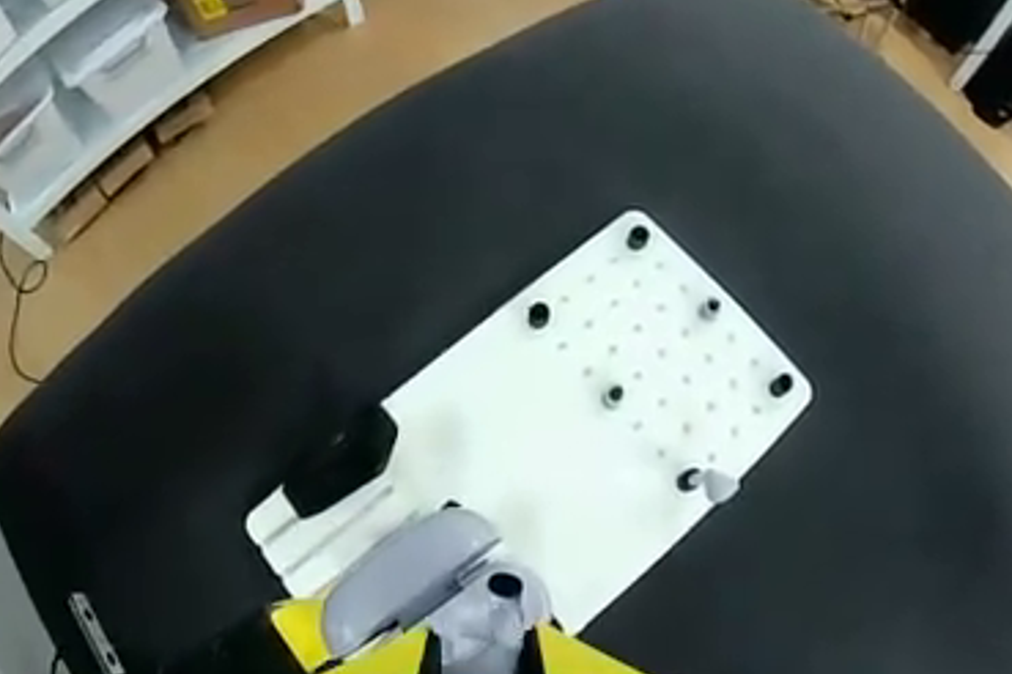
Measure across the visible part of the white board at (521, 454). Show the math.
Physical span ≈ 15.8 cm
Opposite edges: (441, 358), (630, 585)
Span in the image = √((630 − 441)² + (585 − 358)²) = 295 px
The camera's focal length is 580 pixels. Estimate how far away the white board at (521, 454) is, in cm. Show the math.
Distance = focal length × physical span ÷ span in the image = 580 × 15.8 ÷ 295 = 31.1 cm
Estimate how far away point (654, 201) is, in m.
0.346
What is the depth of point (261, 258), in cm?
34.5
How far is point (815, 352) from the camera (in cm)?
31.8
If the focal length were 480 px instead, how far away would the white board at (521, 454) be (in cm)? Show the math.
Distance = focal length × physical span ÷ span in the image = 480 × 15.8 ÷ 295 = 25.7 cm
